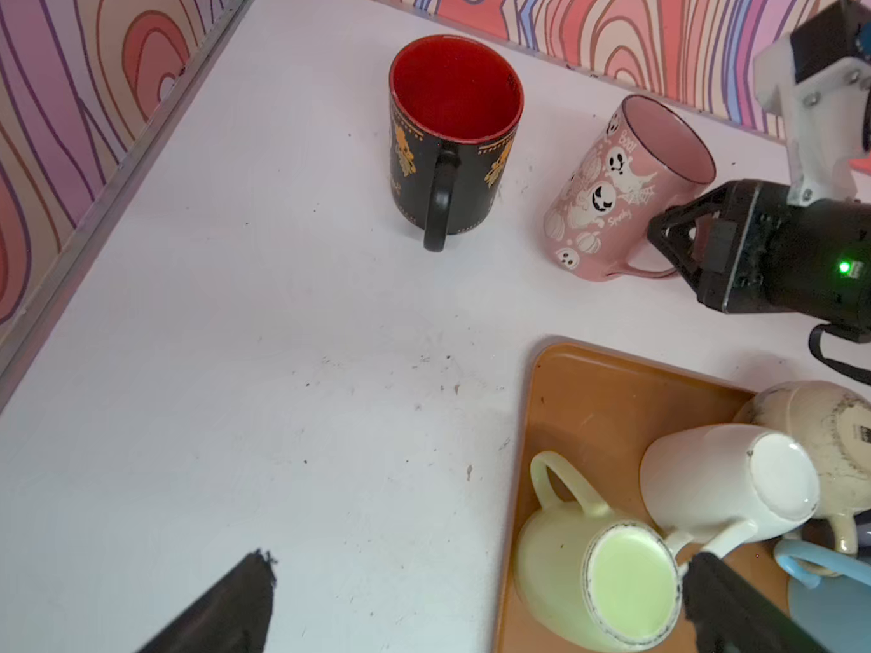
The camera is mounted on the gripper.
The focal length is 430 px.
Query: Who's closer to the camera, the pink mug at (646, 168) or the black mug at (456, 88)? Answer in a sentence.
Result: Of the pink mug at (646, 168) and the black mug at (456, 88), nearest the camera position is the pink mug.
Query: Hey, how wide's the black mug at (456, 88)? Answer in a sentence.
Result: A gripper closing on the black mug at (456, 88) needs an opening of about 9.3 cm.
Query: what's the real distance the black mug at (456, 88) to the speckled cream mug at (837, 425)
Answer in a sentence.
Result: The distance from the black mug at (456, 88) to the speckled cream mug at (837, 425) is 38.9 cm.
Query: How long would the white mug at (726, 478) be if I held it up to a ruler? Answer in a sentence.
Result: Judging from the image, the white mug at (726, 478) is about 11.5 cm long.
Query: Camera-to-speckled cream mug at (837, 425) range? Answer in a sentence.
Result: The range from the camera to the speckled cream mug at (837, 425) is 31.0 cm.
